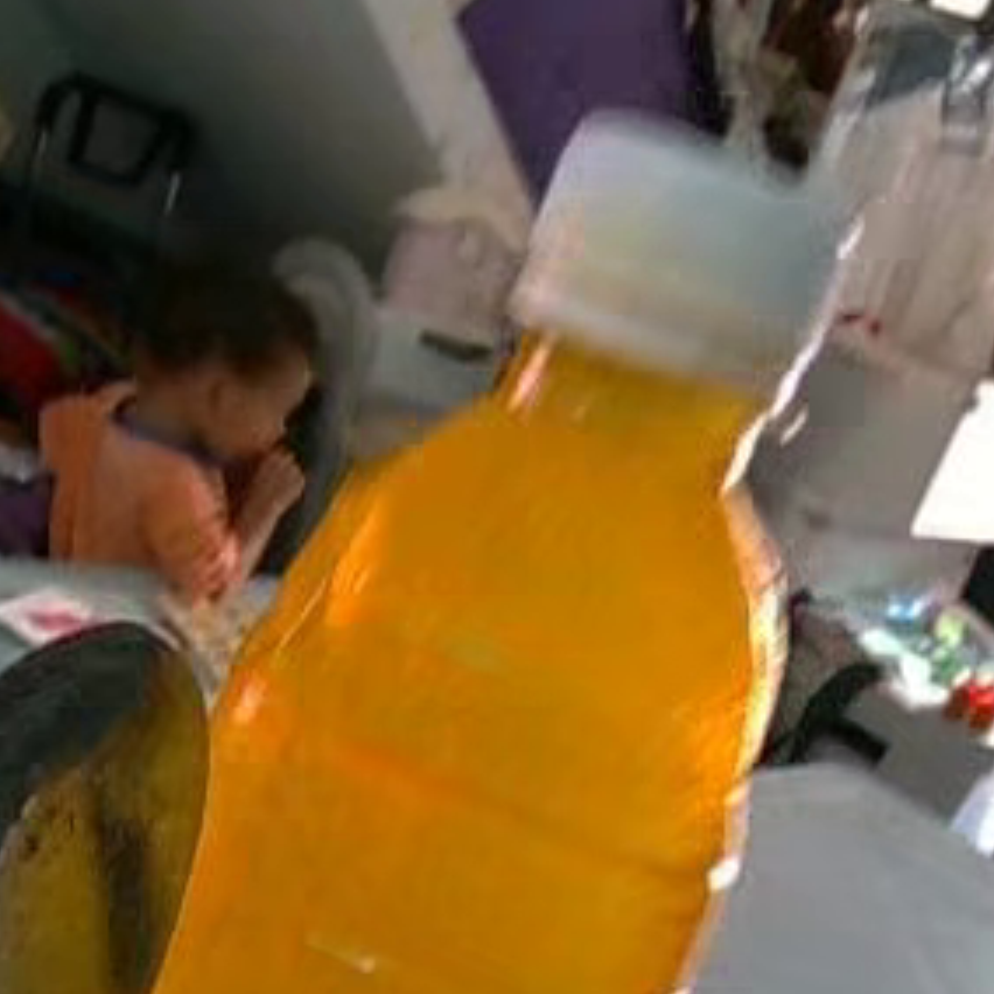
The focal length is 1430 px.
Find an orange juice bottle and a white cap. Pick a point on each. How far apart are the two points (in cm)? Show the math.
Orange juice bottle: at (495, 712), depth: about 11.4 cm
White cap: at (680, 257), depth: about 11.0 cm
Gap across the image: about 3.8 cm
Depth gap = 11.4 - 11.0 = 0.4 cm
Total distance = sqrt(gap across the image^2 + depth gap^2) = sqrt(3.8^2 + 0.4^2) = 3.8 cm
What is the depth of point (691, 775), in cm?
11.7
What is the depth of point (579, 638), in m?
0.114
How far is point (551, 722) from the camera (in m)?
0.114
